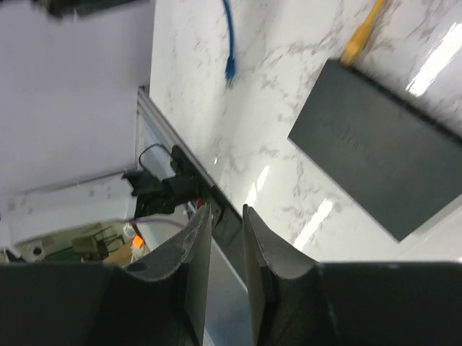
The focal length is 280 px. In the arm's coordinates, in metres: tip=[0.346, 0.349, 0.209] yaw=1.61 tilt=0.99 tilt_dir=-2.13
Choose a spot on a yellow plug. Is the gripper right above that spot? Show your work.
Yellow plug: pixel (355, 46)
Spot straight below the gripper: (380, 151)
Gap right in the picture: about -0.042 m
Gap up in the picture: about 0.089 m
Picture right, in the arm's axes = (cos(yaw), sin(yaw)) = (cos(1.61), sin(1.61)) = (-0.039, 0.999)
Picture up, in the arm's axes = (-sin(yaw), cos(yaw)) = (-0.999, -0.039)
Move = gap right * picture right + gap up * picture up = -0.042 * (-0.039, 0.999) + 0.089 * (-0.999, -0.039) = (-0.087, -0.045) m
New position = tip + move = (0.346, 0.349) + (-0.087, -0.045) = (0.259, 0.304) m
Length of the move = sqrt((-0.087)^2 + (-0.045)^2) = 0.098 m
Lined up (within 0.02 m)? 0.098 >= 0.02, so no
